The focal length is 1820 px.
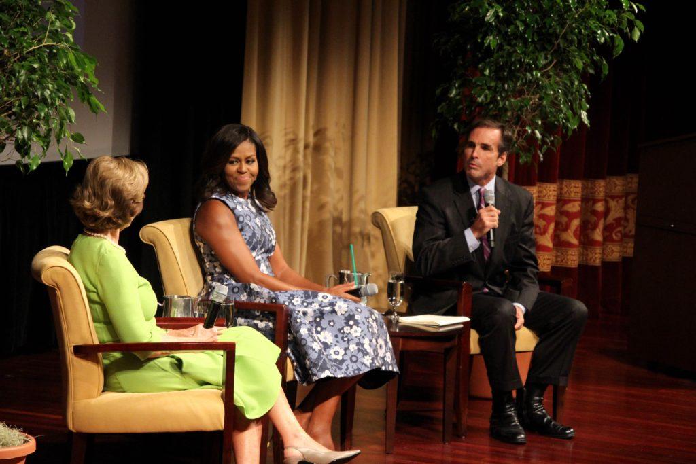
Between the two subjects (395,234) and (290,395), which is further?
(395,234)

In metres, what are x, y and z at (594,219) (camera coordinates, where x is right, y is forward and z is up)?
(1.99, 14.70, 0.10)

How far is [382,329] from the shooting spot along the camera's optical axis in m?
6.89

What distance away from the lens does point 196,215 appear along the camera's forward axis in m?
7.15

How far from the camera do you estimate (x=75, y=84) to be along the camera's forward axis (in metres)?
5.29

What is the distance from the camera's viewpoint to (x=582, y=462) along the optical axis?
7.07m

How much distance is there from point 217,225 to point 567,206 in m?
7.76

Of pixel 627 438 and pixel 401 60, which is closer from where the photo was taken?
pixel 627 438

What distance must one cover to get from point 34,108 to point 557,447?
3.19 meters

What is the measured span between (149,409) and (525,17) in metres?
4.50

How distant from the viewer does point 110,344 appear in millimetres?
5086

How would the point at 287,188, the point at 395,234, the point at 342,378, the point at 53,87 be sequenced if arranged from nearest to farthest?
the point at 53,87, the point at 342,378, the point at 395,234, the point at 287,188

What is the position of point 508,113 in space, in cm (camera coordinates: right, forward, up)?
(85, 963, 63)

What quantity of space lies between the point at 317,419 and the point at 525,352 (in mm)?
1859

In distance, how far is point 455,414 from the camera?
814 cm

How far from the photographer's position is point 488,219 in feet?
25.4

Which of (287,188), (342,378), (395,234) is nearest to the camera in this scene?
(342,378)

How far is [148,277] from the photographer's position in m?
10.5

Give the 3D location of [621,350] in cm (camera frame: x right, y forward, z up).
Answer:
(174, 1162, -76)

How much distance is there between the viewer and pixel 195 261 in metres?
7.23

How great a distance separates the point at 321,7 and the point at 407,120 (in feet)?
4.72

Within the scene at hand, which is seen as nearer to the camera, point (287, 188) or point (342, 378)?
point (342, 378)

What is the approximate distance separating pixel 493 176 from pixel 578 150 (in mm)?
5934
